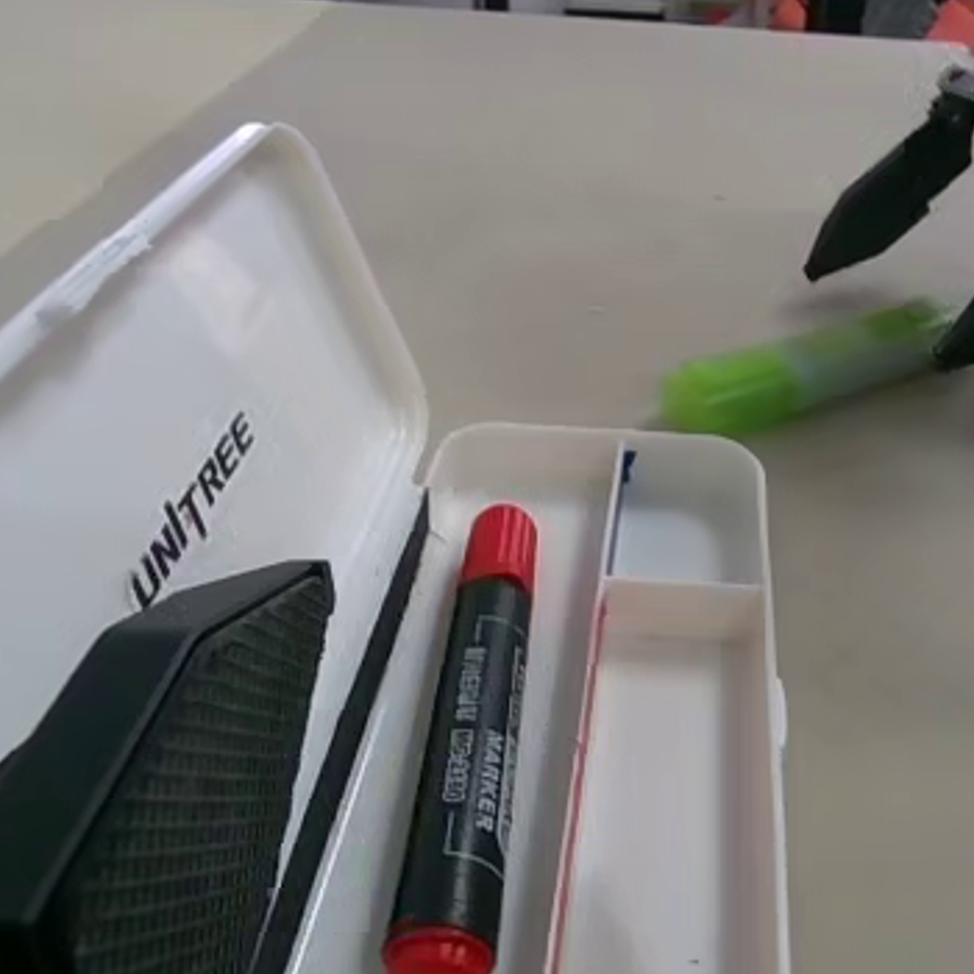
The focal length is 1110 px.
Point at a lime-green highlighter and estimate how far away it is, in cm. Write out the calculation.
Location: (752, 390)
Edge pixels: (798, 335), (817, 405)
Size in the image = sqrt((817 - 798)^2 + (405 - 335)^2) = 73 px
Physical size ≈ 2.2 cm
Depth = focal length * physical size / size in the image = 1110 * 2.2 / 73 = 33.5 cm
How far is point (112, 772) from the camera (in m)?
0.06
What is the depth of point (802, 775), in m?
0.21
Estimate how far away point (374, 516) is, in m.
0.25
